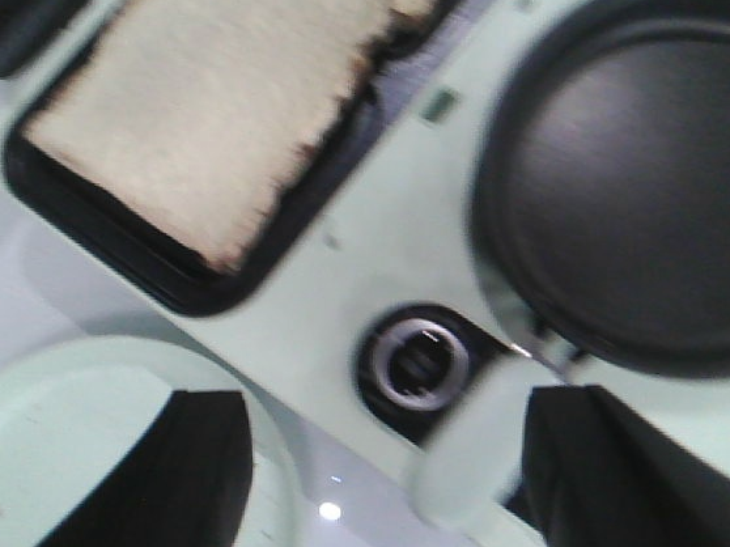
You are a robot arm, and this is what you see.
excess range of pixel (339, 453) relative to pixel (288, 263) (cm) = 3.9
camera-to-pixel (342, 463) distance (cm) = 29.0
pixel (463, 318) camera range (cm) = 23.4
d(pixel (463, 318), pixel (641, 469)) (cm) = 15.2
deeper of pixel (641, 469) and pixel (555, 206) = pixel (555, 206)
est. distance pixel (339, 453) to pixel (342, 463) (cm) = 0.5
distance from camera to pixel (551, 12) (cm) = 25.3
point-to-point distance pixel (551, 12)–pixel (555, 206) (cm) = 7.9
